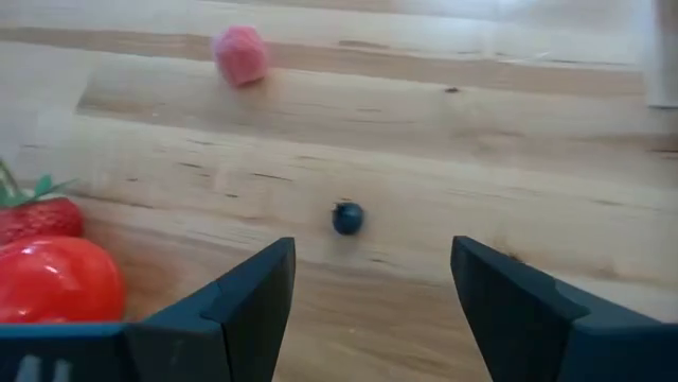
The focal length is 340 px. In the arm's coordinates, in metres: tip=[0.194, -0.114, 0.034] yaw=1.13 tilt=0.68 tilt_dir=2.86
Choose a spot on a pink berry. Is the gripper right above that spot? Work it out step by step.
Pink berry: at (241, 53)
Spot straight below the gripper: (382, 266)
Gap right in the picture ≈ -0.067 m
Gap up in the picture ≈ 0.101 m
Picture right, in the arm's axes = (cos(yaw), sin(yaw)) = (cos(1.13), sin(1.13)) = (0.427, 0.904)
Picture up, in the arm's axes = (-sin(yaw), cos(yaw)) = (-0.904, 0.427)
Move = gap right * picture right + gap up * picture up = -0.067 * (0.427, 0.904) + 0.101 * (-0.904, 0.427) = (-0.120, -0.017) m
Target = tip + move = (0.194, -0.114) + (-0.120, -0.017) = (0.074, -0.131) m
Distance to move = sqrt((-0.120)^2 + (-0.017)^2) = 0.121 m
Lined up (within 0.02 m)? 0.121 >= 0.02, so no
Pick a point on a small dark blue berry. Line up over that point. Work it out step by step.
Small dark blue berry: at (346, 219)
Spot straight below the gripper: (382, 266)
Gap right in the picture ≈ -0.015 m
Gap up in the picture ≈ 0.020 m
Picture right, in the arm's axes = (cos(yaw), sin(yaw)) = (cos(1.13), sin(1.13)) = (0.427, 0.904)
Picture up, in the arm's axes = (-sin(yaw), cos(yaw)) = (-0.904, 0.427)
Move = gap right * picture right + gap up * picture up = -0.015 * (0.427, 0.904) + 0.020 * (-0.904, 0.427) = (-0.024, -0.005) m
Target = tip + move = (0.194, -0.114) + (-0.024, -0.005) = (0.170, -0.119) m
Distance to move = sqrt((-0.024)^2 + (-0.005)^2) = 0.025 m
Lined up to begin with (within 0.02 m)? 0.025 >= 0.02, so no
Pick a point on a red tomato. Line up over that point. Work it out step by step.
Red tomato: at (53, 281)
Spot straight below the gripper: (382, 266)
Gap right in the picture ≈ -0.119 m
Gap up in the picture ≈ -0.010 m
Picture right, in the arm's axes = (cos(yaw), sin(yaw)) = (cos(1.13), sin(1.13)) = (0.427, 0.904)
Picture up, in the arm's axes = (-sin(yaw), cos(yaw)) = (-0.904, 0.427)
Move = gap right * picture right + gap up * picture up = -0.119 * (0.427, 0.904) + (-0.010) * (-0.904, 0.427) = (-0.042, -0.112) m
Target = tip + move = (0.194, -0.114) + (-0.042, -0.112) = (0.152, -0.226) m
Distance to move = sqrt((-0.042)^2 + (-0.112)^2) = 0.120 m
Lined up to begin with (within 0.02 m)? 0.120 >= 0.02, so no
